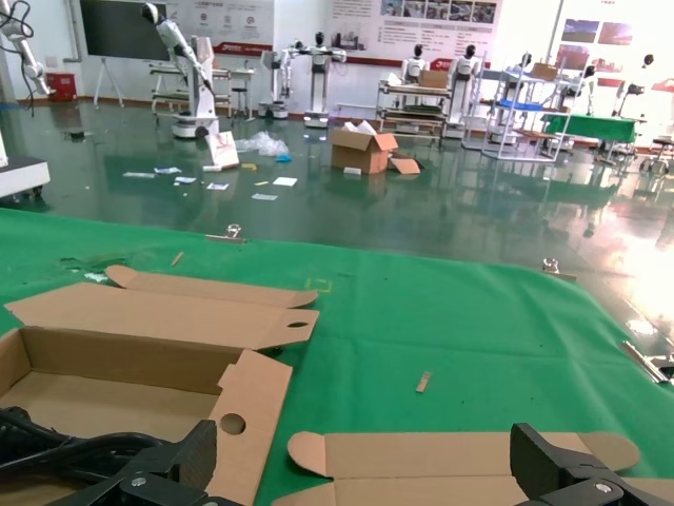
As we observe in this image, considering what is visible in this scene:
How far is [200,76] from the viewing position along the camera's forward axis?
417.9cm

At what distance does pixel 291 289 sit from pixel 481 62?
17.645ft

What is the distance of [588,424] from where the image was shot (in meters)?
0.404

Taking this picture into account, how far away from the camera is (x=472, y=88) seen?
5145mm

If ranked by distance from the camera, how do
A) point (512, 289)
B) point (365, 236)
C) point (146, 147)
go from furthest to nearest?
1. point (146, 147)
2. point (365, 236)
3. point (512, 289)

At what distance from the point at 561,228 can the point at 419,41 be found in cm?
339.0

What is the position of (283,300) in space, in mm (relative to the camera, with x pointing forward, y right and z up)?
(568, -76, -62)

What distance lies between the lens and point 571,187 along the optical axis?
4037 millimetres

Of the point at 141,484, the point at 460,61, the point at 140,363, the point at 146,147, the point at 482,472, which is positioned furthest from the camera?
the point at 460,61

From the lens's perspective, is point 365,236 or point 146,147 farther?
point 146,147

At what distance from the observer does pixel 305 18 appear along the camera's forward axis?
17.122ft

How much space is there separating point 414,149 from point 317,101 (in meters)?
1.505

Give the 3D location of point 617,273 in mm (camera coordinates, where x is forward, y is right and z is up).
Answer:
(2457, 1674, -107)

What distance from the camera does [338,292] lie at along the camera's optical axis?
606mm

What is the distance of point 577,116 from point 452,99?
146.7cm

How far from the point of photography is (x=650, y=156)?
5.011m

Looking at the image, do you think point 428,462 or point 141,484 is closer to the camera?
point 141,484

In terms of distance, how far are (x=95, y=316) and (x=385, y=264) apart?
0.433m

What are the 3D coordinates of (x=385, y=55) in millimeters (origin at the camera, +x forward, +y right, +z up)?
(5346, 608, 2608)

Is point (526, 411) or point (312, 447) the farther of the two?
point (526, 411)

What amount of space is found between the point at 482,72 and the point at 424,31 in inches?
37.22

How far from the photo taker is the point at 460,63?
196.64 inches

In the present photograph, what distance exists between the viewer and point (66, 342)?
0.399 meters
